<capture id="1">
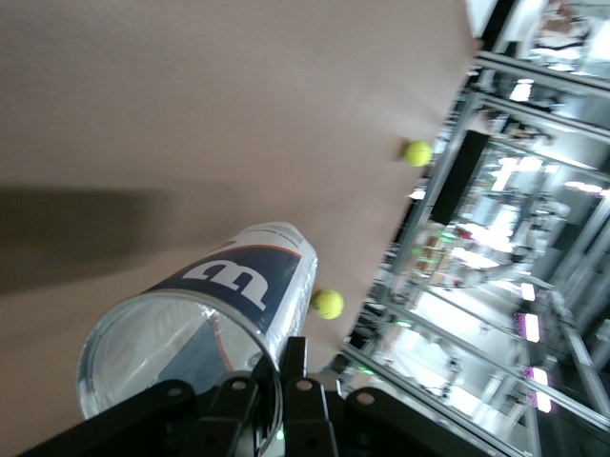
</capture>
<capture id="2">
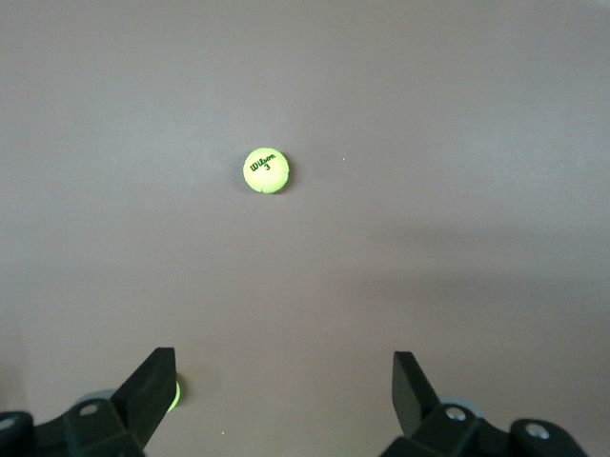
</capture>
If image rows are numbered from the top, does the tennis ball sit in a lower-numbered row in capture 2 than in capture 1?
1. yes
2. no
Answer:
1
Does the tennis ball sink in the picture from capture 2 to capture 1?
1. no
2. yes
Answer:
2
